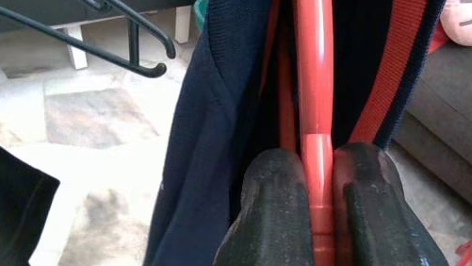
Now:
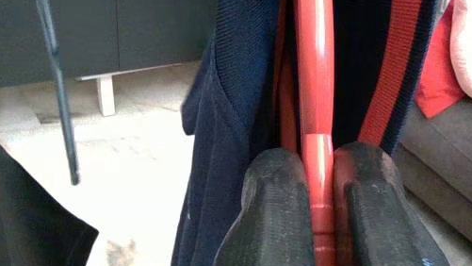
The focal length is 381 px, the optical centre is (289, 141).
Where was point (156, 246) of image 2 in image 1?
[138, 200]
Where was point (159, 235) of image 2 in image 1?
[140, 189]
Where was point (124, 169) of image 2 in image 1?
[101, 123]
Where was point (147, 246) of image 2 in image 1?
[128, 200]
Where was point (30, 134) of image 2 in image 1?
out of view
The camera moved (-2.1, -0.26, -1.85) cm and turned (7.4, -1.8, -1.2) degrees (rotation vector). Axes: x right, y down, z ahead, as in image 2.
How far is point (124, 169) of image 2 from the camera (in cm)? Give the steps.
Match in image 1: (101, 123)
Lens distortion: small
With the camera's turn undone = (101, 123) rotated by (-7.4, 1.8, 1.2) degrees = (115, 168)
Disparity in x = 115 - 124 = -9 px, too small to triangulate
Depth: about 113.5 cm
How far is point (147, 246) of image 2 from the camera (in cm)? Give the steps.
Match in image 1: (128, 200)
Lens distortion: small
With the camera's turn undone = (128, 200) rotated by (-7.4, 1.8, 1.2) degrees = (136, 247)
Disparity in x = 136 - 147 = -11 px
Pixels from centre = 136 - 289 = -153 px
Depth = (focal length * move right - pixels from centre * move ahead) / disparity = (381 * (-2.1) - (-153) * (-1.85)) / (-11) = (-800.1 - 283.05) / (-11) = -1083.15 / (-11) = 98.5 cm
